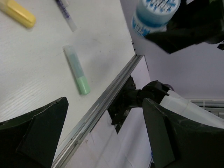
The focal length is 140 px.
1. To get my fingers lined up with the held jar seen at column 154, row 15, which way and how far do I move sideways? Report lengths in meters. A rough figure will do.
0.07 m right
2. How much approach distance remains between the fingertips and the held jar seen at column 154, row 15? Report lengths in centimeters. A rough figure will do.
14 cm
